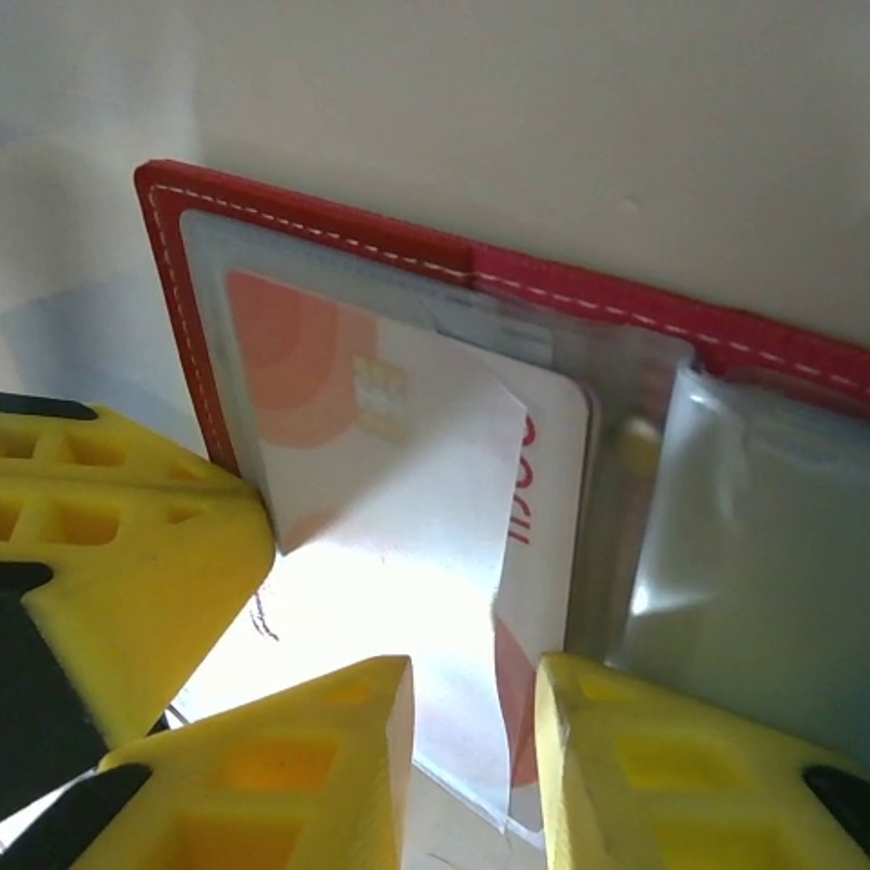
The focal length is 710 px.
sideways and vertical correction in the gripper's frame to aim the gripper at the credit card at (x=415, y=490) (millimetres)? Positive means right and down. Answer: [-8, -24]
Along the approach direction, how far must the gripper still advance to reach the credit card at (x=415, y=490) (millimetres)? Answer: 11
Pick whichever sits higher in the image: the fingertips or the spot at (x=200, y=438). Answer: the spot at (x=200, y=438)
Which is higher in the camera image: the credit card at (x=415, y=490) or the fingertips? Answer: the credit card at (x=415, y=490)
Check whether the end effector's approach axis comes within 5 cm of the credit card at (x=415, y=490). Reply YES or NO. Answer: YES
